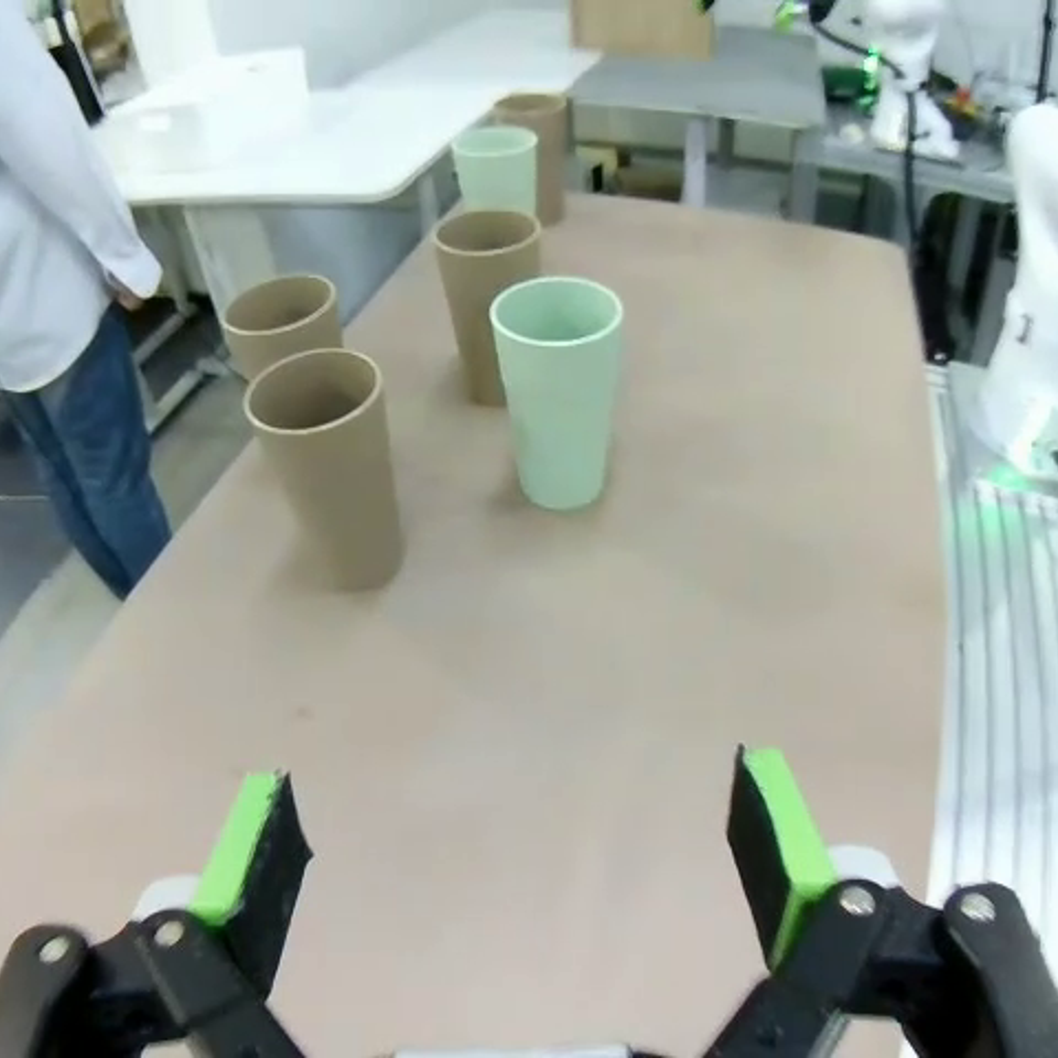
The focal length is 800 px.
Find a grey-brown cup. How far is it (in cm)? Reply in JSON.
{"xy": [472, 265], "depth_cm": 60.2}
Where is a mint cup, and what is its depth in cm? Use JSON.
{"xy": [560, 424], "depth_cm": 54.6}
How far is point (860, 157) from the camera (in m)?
1.57
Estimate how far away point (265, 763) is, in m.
0.50
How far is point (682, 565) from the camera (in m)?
0.56
